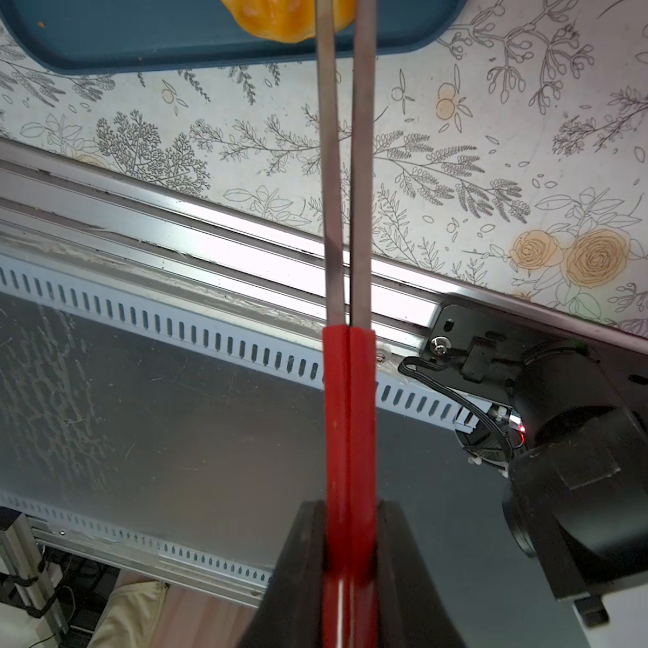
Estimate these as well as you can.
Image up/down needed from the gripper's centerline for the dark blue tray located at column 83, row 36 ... Up
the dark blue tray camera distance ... 8.7 inches
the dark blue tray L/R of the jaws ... Left
